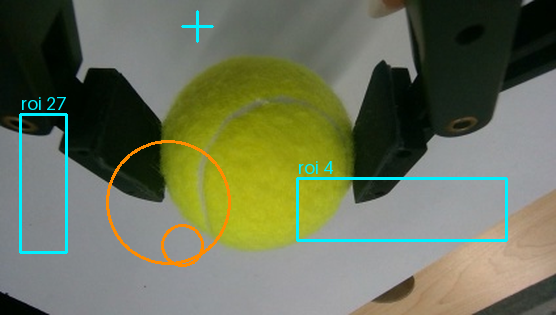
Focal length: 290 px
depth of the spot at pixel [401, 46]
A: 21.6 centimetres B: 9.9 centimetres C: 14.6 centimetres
C: 14.6 centimetres
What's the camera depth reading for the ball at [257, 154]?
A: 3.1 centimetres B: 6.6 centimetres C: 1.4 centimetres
B: 6.6 centimetres
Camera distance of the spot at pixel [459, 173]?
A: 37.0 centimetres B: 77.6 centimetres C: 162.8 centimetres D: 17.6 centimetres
D: 17.6 centimetres
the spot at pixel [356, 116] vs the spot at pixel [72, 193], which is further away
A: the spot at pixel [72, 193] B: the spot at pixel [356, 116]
A: the spot at pixel [72, 193]
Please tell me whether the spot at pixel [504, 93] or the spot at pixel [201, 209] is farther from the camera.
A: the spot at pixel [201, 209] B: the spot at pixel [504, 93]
B: the spot at pixel [504, 93]
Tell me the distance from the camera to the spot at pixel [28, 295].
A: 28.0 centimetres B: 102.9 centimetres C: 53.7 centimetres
A: 28.0 centimetres
